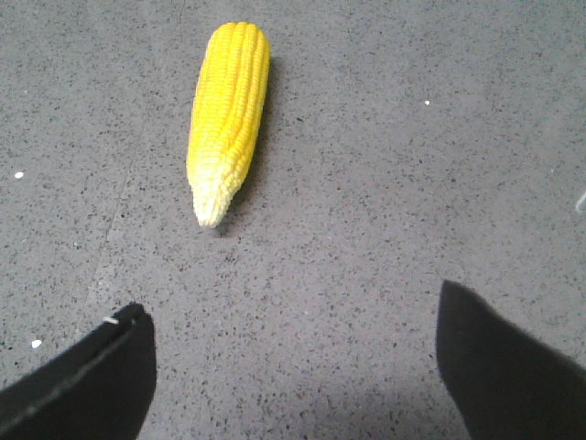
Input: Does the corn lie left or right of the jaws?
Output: left
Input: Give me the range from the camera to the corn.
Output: Approximately 12.4 inches.
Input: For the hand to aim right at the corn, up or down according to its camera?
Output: Move up in the image.
